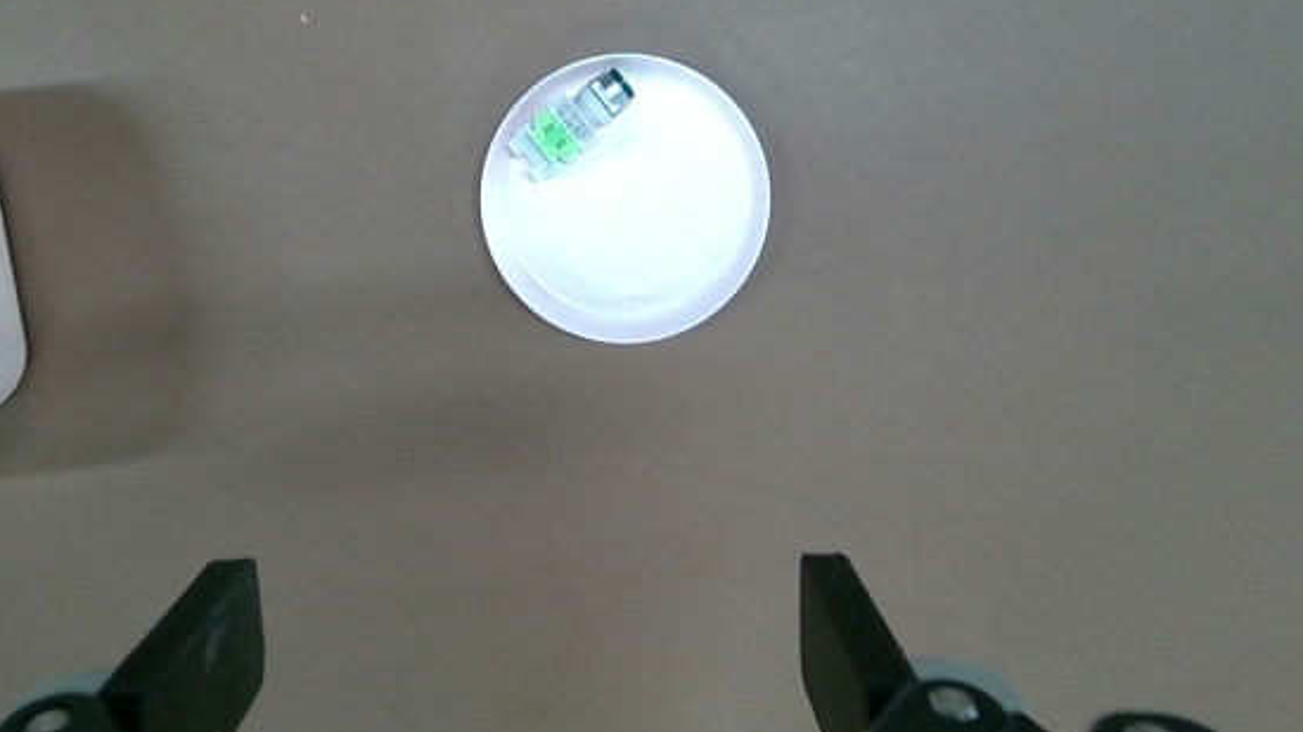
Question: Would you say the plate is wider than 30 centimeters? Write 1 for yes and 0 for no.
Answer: 0

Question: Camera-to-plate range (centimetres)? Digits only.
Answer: 60.3

